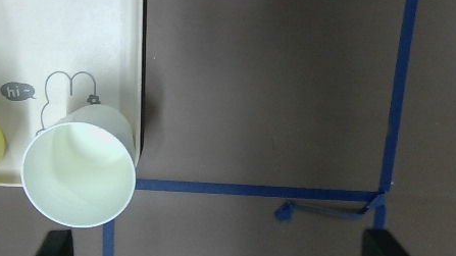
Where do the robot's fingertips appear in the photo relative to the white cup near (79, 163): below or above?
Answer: Below.
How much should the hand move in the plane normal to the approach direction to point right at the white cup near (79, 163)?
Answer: Left by 10.3 cm, down by 4.9 cm.
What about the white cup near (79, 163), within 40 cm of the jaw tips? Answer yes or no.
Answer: Yes.
